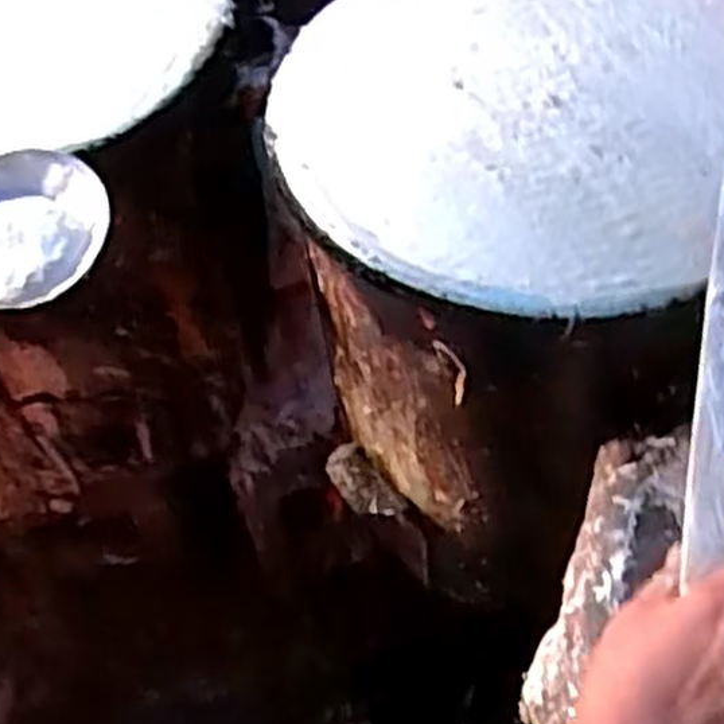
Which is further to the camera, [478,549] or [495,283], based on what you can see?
[478,549]

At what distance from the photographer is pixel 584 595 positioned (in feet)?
2.067

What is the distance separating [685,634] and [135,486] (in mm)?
845

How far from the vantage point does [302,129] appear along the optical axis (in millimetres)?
748

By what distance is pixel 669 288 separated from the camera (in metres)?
0.622

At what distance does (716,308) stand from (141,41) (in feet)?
1.764

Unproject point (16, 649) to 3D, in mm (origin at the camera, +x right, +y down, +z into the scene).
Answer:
(-455, 384, 1450)

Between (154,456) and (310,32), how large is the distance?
463 millimetres

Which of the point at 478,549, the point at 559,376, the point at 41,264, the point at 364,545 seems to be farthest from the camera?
the point at 364,545

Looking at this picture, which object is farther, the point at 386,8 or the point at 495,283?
the point at 386,8

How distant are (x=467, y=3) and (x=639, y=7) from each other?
134 millimetres

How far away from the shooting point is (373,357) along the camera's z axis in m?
0.775

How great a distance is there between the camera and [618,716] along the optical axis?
1.397 ft

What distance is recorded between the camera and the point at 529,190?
67.1 cm

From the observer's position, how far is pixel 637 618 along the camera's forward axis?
46.7 centimetres

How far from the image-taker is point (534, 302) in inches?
24.80

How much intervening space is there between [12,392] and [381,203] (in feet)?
1.461

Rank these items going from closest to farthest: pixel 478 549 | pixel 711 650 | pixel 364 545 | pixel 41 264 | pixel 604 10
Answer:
pixel 711 650
pixel 41 264
pixel 604 10
pixel 478 549
pixel 364 545

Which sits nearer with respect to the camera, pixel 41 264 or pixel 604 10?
pixel 41 264

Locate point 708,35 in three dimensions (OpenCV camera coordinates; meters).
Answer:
(0.264, -0.249, 0.773)

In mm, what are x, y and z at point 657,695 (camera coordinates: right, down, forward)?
(125, 141, 428)

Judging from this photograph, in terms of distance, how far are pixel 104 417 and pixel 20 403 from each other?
0.235 feet

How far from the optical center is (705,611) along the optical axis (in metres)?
0.442
